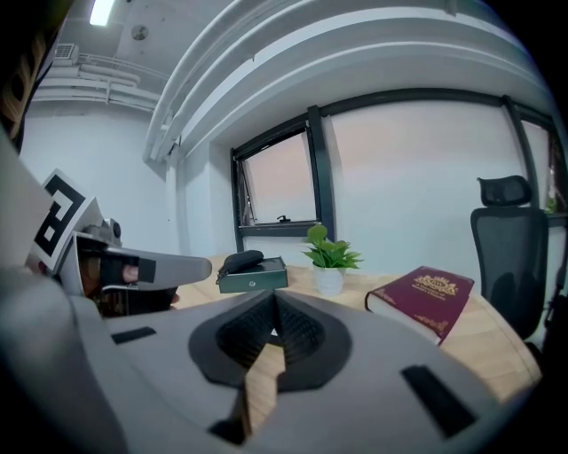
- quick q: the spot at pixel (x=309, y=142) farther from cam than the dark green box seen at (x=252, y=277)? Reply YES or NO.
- YES.
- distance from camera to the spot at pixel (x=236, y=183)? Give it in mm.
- Approximately 1306 mm.
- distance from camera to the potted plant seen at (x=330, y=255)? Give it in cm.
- Approximately 38.3 cm.
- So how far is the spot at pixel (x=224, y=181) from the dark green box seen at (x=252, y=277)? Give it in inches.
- Approximately 43.8 in.
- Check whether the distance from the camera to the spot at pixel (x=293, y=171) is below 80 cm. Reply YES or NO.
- NO.
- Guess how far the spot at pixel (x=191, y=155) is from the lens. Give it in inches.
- Approximately 52.8 in.
